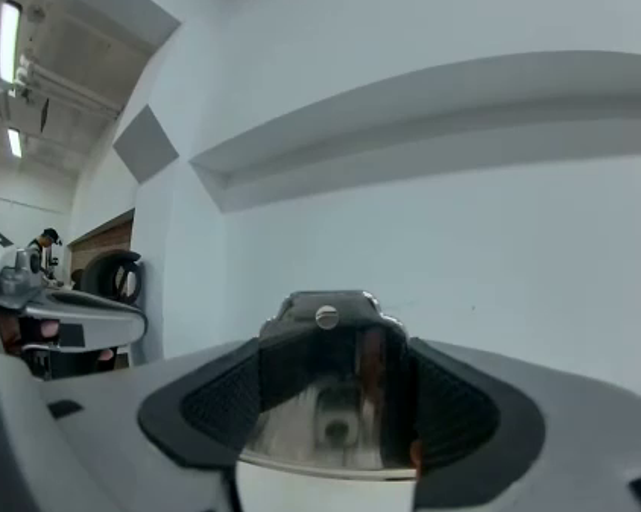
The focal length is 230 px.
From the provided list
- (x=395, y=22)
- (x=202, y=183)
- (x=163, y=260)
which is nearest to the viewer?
(x=395, y=22)

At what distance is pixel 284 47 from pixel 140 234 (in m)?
0.823

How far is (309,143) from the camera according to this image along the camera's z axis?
0.608 meters

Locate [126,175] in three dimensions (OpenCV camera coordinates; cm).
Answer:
(-125.4, -48.3, 117.5)

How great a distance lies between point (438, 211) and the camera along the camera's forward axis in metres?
0.452

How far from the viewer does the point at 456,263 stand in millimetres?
430

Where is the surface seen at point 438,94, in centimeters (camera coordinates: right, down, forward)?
(25.0, -33.9, 38.0)

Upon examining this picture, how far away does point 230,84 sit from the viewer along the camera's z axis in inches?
24.07

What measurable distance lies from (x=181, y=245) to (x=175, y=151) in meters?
0.314

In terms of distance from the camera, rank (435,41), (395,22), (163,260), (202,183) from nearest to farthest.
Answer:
(435,41)
(395,22)
(163,260)
(202,183)

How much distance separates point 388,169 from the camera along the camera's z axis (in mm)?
512

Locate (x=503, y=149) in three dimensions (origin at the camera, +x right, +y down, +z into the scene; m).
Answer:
(0.398, -0.223, 0.379)

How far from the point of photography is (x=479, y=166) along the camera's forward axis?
40.8 cm

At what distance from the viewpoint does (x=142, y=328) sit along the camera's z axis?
0.181 m

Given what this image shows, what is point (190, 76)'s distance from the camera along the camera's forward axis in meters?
0.639

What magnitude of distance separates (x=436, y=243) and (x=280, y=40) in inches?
28.97

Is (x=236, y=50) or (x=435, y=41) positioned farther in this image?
(x=236, y=50)

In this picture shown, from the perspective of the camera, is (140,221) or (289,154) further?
(140,221)

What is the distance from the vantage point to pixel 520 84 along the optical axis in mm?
295

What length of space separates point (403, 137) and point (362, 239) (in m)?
0.273

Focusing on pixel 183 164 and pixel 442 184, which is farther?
pixel 183 164

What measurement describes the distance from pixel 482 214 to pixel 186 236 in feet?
2.673

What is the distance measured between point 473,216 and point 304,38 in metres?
0.635
